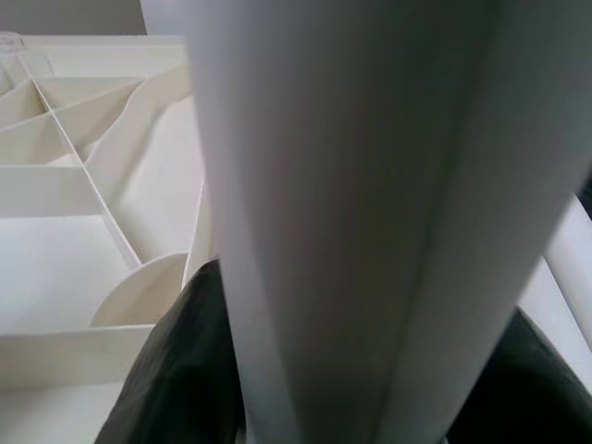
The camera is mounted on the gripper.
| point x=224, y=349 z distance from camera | 0.059 meters |
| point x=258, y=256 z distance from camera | 0.057 meters |
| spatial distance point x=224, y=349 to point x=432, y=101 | 0.046 meters |
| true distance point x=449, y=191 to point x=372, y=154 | 0.011 meters |
